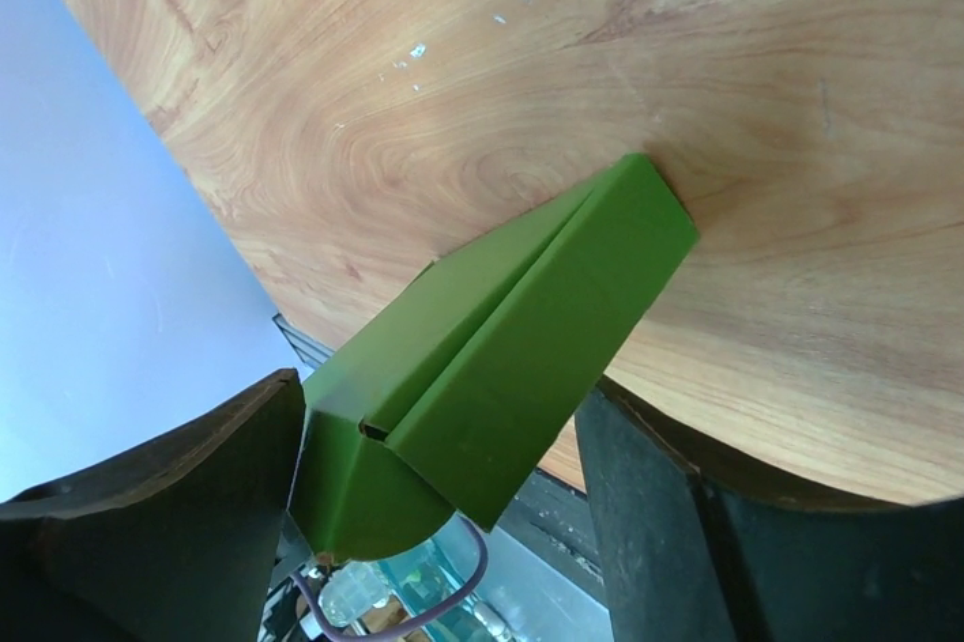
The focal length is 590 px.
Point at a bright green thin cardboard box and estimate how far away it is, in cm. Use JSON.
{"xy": [445, 396], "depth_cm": 10.4}
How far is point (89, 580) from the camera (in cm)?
6.1
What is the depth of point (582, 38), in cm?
12.0
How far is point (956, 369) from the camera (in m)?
0.102
